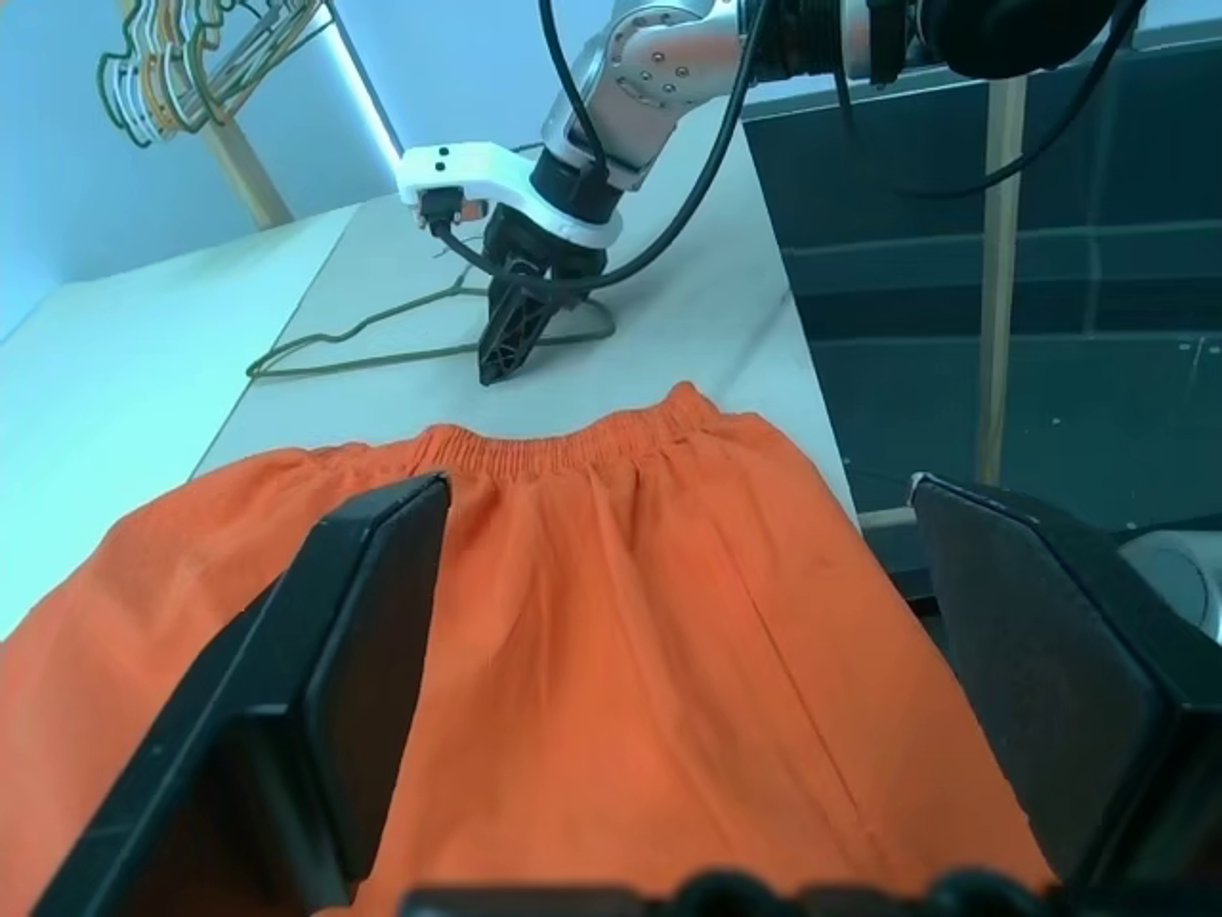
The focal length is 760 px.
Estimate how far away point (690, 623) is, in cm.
27.5
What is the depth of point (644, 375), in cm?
39.8
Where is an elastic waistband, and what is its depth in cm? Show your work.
Position in the image: (625, 434)
Edge pixels: (416, 463), (717, 410)
Size in pixels = sqrt((717 - 416)**2 + (463 - 410)**2) = 306 px
Physical size ~ 15.1 cm
Distance from the camera = focal length * physical size / size in pixels = 760 * 15.1 / 306 = 37.5 cm
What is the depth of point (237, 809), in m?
0.061
